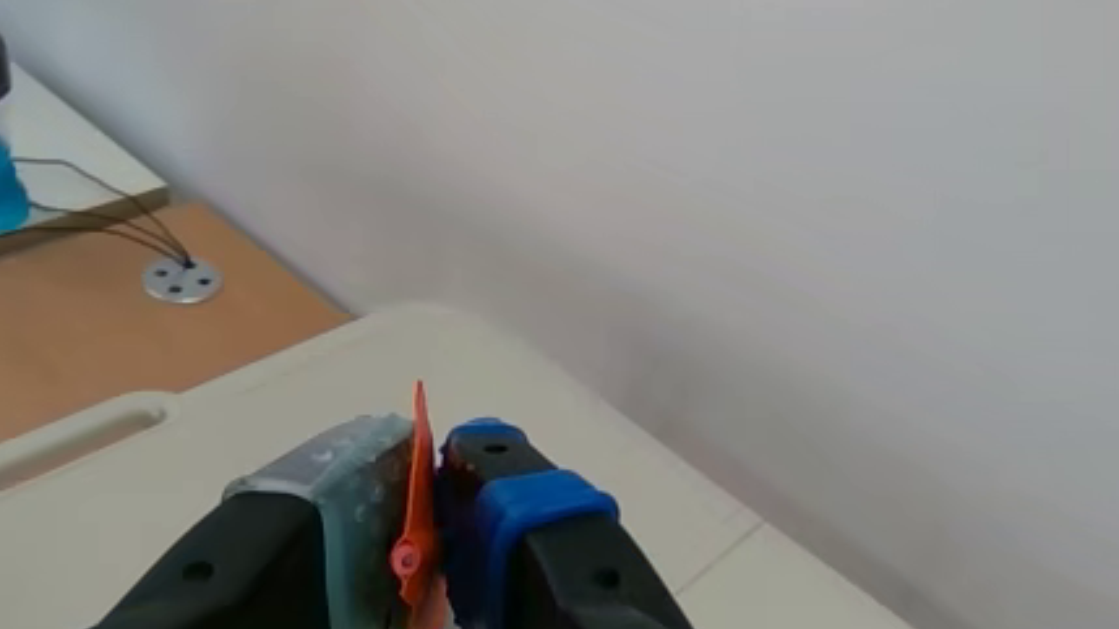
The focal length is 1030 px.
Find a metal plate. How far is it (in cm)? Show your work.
Location: (178, 283)
Edges: (144, 281), (220, 281)
Size in pixels = 220 − 144 = 76 px
Real size ≈ 7.1 cm
Depth = focal length × real size ÷ size in pixels = 1030 × 7.1 ÷ 76 = 96.2 cm
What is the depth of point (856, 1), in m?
0.57
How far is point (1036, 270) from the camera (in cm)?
56.8
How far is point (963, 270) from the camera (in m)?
0.59
